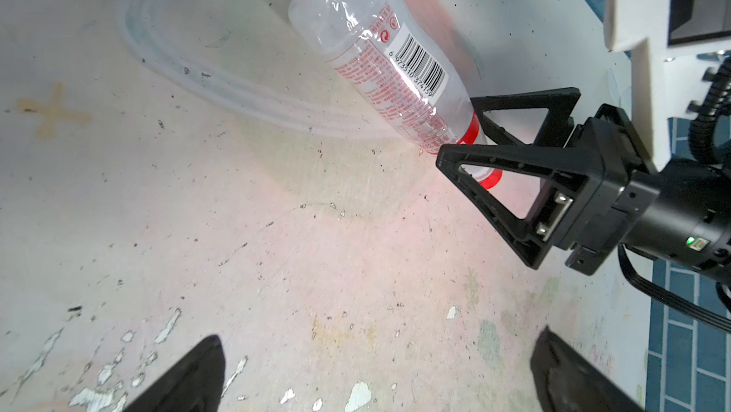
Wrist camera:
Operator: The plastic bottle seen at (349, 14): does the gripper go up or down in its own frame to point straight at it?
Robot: Shift up.
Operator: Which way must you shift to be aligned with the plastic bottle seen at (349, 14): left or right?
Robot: Confirmed: left.
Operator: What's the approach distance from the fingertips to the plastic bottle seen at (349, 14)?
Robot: Looks like 11.5 cm.
